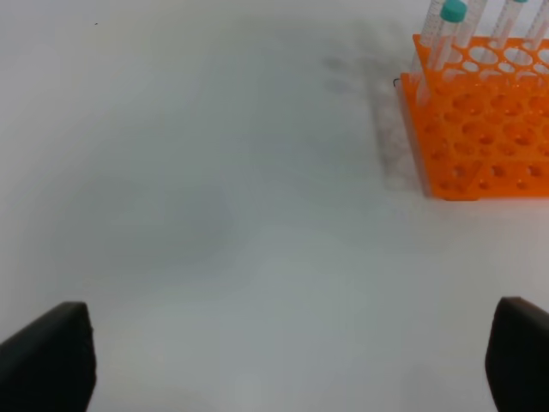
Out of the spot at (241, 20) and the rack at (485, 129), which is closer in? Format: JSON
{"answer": "rack at (485, 129)"}
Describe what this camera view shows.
The view looks down on a mostly bare, pale grey surface. An orange rack with rows of holes sits at the upper right, holding some clear tubes, one of which has a teal cap. Two dark, rounded gripper fingers show at the lower left and lower right edges.
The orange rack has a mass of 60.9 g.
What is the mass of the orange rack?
60.9 g
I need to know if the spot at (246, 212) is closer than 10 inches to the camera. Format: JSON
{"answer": false}
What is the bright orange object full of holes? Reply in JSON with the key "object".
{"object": "test tube rack"}
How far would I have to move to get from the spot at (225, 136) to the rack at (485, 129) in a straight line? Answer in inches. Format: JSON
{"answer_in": 9.5}
